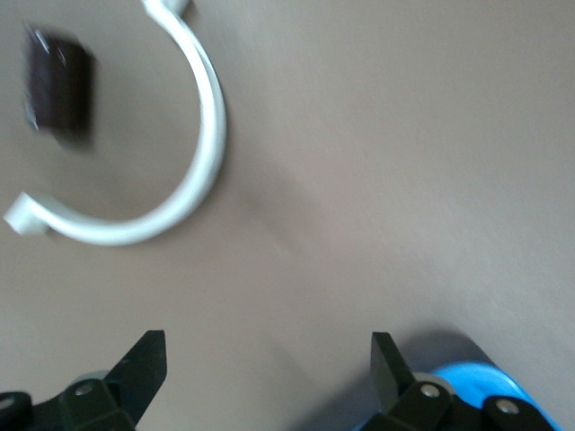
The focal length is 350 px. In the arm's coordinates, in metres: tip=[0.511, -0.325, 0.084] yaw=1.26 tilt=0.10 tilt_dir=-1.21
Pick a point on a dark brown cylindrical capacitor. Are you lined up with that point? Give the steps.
Dark brown cylindrical capacitor: at (60, 66)
Where the gripper would land: (285, 286)
Offset right in the image ≈ -0.137 m
Offset up in the image ≈ 0.150 m
Image right, in the arm's axes = (cos(yaw), sin(yaw)) = (cos(1.26), sin(1.26)) = (0.306, 0.952)
Image up, in the arm's axes = (-sin(yaw), cos(yaw)) = (-0.952, 0.306)
Move = offset right × image right + offset up × image up = -0.137 × (0.306, 0.952) + 0.150 × (-0.952, 0.306) = (-0.185, -0.085) m
Target = tip + move = (0.511, -0.325) + (-0.185, -0.085) = (0.326, -0.410) m
Length of the move = √((-0.185)² + (-0.085)²) = 0.204 m
Lined up (within 0.02 m)? 0.204 ≥ 0.02, so no
